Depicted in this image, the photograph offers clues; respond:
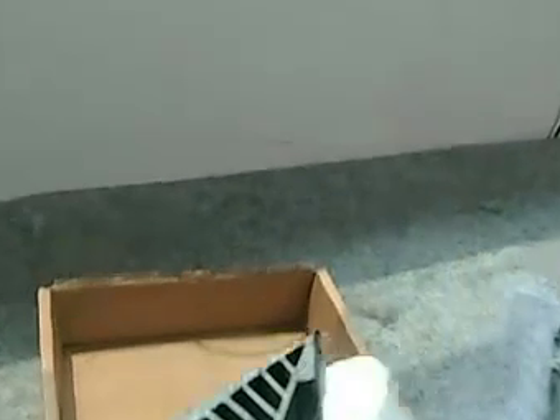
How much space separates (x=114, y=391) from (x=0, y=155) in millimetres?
189

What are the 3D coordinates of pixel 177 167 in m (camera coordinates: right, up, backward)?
(-0.075, 0.031, -0.556)

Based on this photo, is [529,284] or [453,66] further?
[453,66]

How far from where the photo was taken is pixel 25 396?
380 mm

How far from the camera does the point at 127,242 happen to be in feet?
1.620

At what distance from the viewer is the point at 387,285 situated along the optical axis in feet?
1.635

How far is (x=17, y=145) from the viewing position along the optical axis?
1.621ft

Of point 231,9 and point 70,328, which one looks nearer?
point 70,328

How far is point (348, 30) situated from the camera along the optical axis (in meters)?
0.555

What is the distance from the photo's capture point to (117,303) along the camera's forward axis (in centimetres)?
41.0

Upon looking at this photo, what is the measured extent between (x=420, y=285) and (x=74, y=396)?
238mm

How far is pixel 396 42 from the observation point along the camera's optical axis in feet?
1.903

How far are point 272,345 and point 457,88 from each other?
316mm

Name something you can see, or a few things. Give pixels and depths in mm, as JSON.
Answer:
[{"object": "wall", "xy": [231, 2], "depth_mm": 503}]

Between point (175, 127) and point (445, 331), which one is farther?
point (175, 127)

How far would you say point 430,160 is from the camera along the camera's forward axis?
659 mm

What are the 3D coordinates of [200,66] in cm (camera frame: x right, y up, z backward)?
(-5.4, 9.7, -52.0)

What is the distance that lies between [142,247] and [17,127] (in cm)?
10.7
